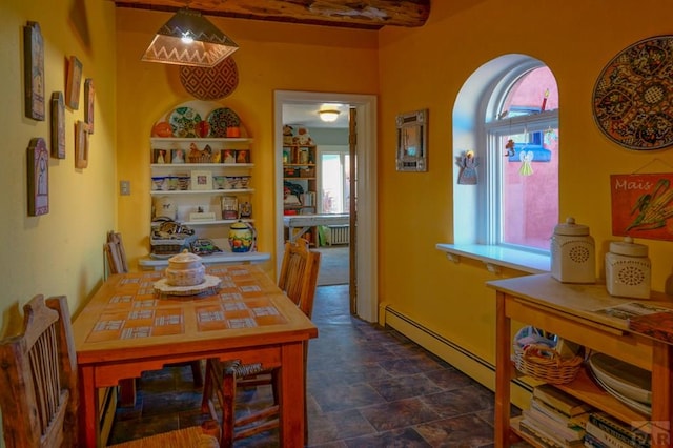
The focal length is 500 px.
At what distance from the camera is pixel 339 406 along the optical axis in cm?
275

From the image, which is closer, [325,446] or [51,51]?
[51,51]

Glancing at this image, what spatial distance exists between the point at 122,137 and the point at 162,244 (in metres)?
0.83

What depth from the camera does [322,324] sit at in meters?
4.29

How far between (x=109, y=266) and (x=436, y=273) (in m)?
2.10

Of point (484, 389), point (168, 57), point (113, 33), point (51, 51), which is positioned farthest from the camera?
point (113, 33)

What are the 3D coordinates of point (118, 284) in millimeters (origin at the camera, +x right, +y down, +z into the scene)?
(-1126, 312, 2572)

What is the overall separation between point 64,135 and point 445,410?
225cm

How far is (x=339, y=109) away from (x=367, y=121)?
267 centimetres

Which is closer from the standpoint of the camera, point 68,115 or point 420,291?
point 68,115

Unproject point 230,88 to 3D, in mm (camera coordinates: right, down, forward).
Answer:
(-809, -1034, 3814)

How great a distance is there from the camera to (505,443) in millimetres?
2129

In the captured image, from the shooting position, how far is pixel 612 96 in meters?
2.09

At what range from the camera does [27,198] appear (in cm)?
145

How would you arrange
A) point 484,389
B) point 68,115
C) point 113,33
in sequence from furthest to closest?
point 113,33, point 484,389, point 68,115

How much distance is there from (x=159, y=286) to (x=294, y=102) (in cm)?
218

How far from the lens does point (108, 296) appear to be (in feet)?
7.60

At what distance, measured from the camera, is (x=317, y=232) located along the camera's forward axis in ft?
29.5

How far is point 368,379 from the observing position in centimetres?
311

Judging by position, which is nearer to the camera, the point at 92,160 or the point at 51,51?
the point at 51,51

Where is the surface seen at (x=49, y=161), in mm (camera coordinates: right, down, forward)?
(-992, -217, 1726)

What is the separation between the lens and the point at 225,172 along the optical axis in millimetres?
4066

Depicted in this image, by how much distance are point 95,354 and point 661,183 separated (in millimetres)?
2114
